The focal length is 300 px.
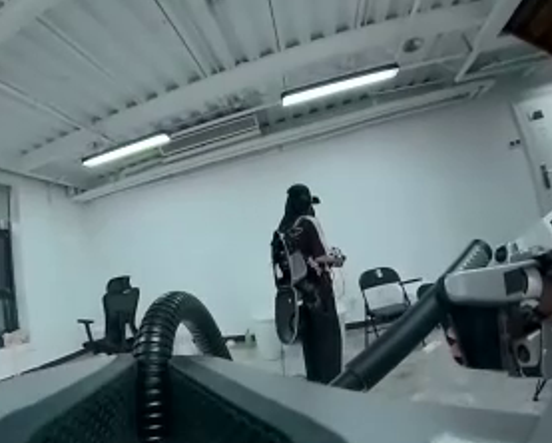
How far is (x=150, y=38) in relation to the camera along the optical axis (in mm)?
1902

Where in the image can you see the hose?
[150,384]

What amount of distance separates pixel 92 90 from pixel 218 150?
1.82 metres

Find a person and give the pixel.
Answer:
(301, 256)

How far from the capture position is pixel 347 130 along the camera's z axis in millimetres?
4106

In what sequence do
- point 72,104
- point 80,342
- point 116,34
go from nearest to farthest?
point 116,34 < point 72,104 < point 80,342

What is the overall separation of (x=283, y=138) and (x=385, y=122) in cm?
141.2

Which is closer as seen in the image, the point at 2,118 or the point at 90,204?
the point at 2,118

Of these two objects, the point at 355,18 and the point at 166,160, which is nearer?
the point at 355,18

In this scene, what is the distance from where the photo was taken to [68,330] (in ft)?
10.93

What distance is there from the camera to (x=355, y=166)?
13.387ft

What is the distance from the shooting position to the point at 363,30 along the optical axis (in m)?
2.55

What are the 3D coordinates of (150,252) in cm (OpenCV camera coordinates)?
(-176.6, 46.8, 406.5)

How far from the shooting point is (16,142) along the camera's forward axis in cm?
244.9

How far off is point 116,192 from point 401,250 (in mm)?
4067

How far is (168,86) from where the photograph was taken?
2609mm

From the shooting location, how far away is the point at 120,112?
2702 millimetres

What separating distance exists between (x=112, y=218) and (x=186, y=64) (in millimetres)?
2813

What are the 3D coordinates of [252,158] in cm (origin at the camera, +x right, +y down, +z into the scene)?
(-29.7, -85.0, 411.7)
